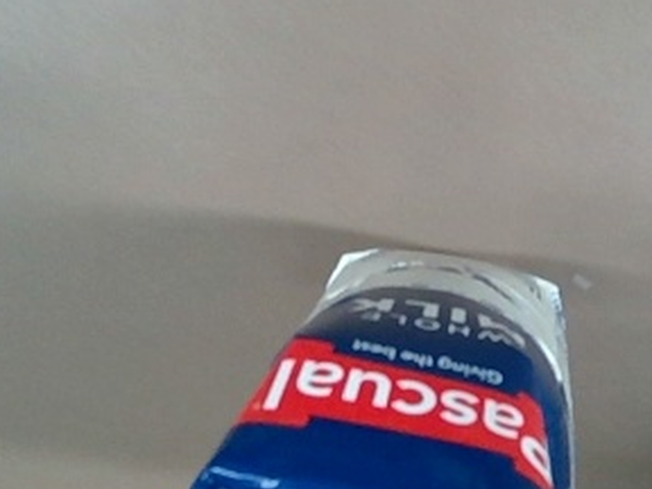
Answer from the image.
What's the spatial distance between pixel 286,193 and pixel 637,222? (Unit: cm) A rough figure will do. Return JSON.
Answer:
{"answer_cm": 14}
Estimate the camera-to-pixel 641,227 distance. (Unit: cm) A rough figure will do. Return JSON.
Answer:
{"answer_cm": 33}
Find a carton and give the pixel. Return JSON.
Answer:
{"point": [410, 476]}
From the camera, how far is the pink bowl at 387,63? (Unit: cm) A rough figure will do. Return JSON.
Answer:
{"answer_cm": null}
